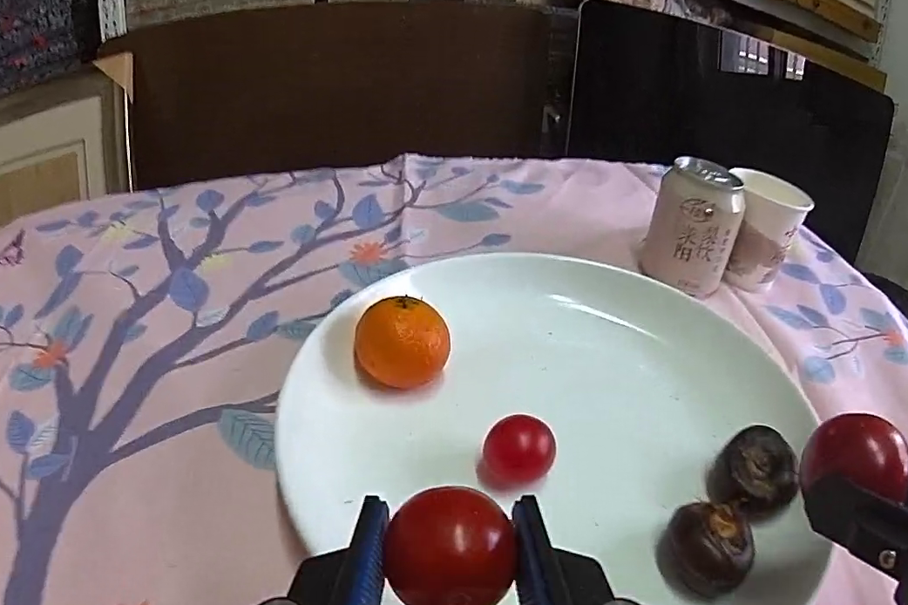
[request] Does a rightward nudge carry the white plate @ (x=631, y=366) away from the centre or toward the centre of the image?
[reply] away from the centre
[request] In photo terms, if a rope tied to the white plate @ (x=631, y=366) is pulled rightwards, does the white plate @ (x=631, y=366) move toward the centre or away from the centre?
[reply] away from the centre
